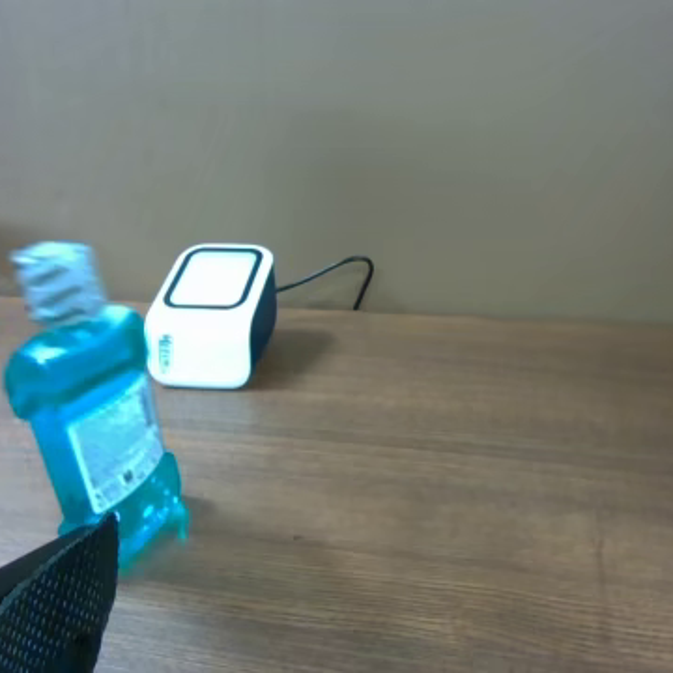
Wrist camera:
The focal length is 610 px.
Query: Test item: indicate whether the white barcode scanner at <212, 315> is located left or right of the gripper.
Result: left
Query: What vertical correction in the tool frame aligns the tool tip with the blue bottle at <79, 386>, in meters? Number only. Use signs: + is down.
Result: 0.064
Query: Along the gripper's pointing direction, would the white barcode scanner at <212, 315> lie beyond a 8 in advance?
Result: Yep.
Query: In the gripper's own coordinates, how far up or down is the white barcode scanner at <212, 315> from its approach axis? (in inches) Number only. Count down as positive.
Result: 4.6
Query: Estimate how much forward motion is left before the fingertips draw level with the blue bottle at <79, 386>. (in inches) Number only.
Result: 6.6
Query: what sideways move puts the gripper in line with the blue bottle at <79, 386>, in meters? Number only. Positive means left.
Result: 0.151
